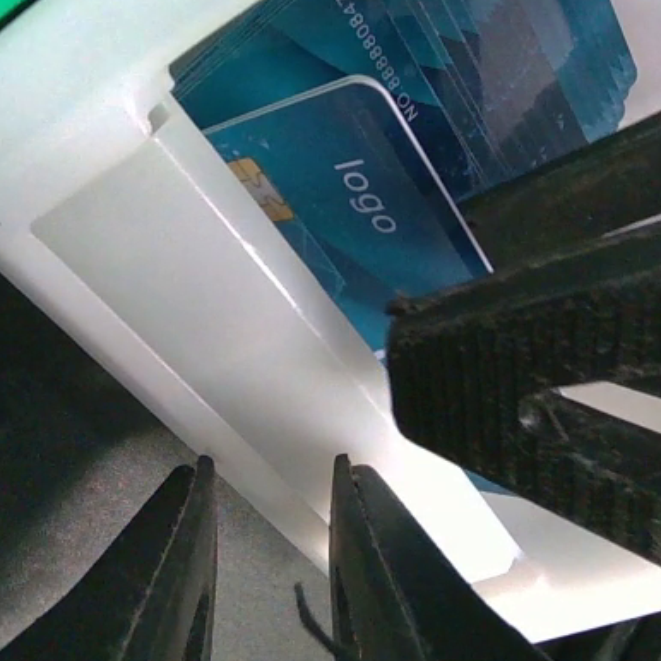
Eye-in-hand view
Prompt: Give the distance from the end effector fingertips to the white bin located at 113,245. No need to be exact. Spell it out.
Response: two inches

